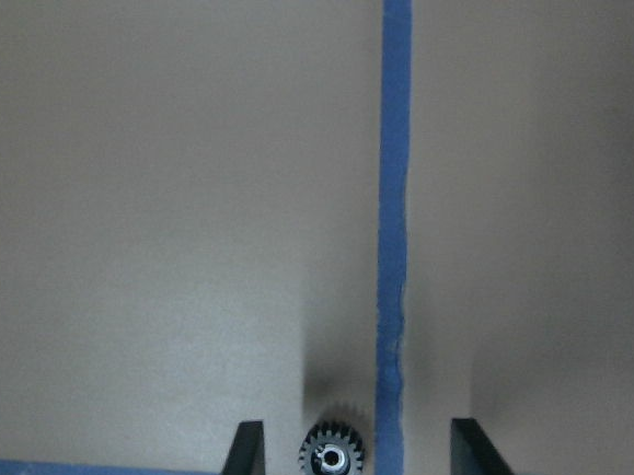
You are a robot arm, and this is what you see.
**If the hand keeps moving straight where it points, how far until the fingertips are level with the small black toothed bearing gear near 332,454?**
13mm

